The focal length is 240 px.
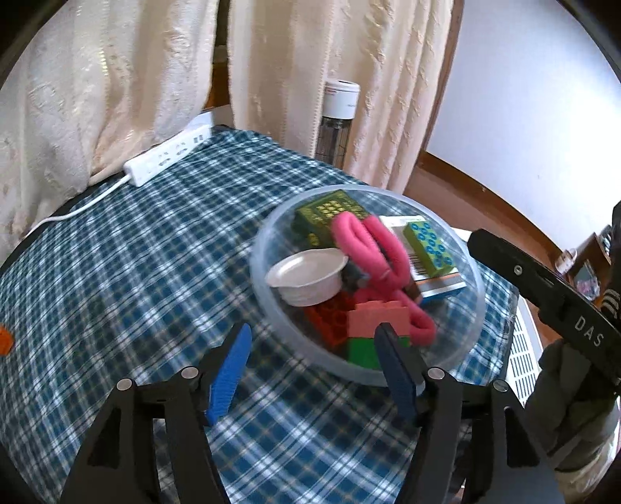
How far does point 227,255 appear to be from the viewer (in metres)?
0.228

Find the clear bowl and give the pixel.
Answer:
[460, 323]

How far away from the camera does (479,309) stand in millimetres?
178

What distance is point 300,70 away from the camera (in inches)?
15.02

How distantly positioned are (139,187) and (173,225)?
0.477ft

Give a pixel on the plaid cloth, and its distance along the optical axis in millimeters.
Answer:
(136, 252), 218 millimeters

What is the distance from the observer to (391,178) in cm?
134.2

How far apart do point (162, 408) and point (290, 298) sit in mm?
125

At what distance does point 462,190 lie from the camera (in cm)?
199.0

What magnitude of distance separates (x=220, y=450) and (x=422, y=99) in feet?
4.702

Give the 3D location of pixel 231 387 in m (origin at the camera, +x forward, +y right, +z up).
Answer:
(0.082, -0.032, -0.049)

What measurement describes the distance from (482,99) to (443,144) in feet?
2.237

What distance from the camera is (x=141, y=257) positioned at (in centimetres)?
21.5

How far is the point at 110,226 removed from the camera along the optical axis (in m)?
0.240

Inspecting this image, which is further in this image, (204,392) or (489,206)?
(489,206)

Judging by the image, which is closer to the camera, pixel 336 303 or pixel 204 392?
pixel 204 392

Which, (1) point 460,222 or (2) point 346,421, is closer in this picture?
(2) point 346,421

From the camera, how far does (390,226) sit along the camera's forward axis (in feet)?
0.771

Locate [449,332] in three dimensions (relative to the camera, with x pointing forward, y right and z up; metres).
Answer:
(0.195, 0.133, -0.067)
